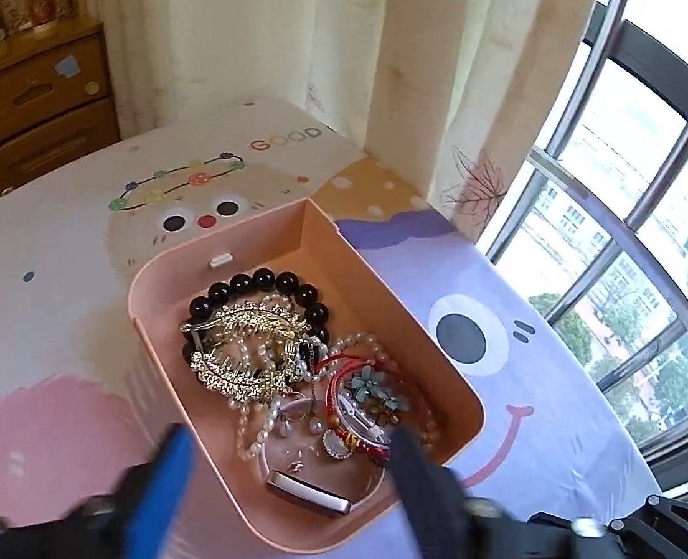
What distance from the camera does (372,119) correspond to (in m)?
0.35

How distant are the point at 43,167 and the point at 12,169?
79 mm

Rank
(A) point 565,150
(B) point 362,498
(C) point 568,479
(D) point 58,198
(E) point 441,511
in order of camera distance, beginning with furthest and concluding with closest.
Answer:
1. (A) point 565,150
2. (D) point 58,198
3. (C) point 568,479
4. (B) point 362,498
5. (E) point 441,511

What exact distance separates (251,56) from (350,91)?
5.67 inches

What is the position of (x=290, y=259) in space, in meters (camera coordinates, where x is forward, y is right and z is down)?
(0.273, -0.038, -0.015)

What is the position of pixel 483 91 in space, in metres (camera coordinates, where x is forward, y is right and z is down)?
(0.248, 0.107, -0.142)

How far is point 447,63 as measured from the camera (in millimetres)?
260

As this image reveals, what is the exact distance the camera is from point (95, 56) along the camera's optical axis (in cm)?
57.6

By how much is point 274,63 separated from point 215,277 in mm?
321

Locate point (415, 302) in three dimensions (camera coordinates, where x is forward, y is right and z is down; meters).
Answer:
(0.274, 0.052, 0.016)

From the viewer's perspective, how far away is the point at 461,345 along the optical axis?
0.26 metres

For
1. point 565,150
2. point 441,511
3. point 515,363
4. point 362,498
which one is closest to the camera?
point 441,511

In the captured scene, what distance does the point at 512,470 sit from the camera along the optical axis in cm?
20.6

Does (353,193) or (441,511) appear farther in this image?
(353,193)

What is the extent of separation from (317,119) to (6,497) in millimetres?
461

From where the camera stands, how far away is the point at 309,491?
15.5 cm

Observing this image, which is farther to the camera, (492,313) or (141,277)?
(492,313)

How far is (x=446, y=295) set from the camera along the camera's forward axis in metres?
0.28

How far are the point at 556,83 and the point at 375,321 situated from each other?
0.681 ft

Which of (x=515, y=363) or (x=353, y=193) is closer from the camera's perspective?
(x=515, y=363)

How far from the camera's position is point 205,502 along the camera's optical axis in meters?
0.16

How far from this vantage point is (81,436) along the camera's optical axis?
6.54 inches
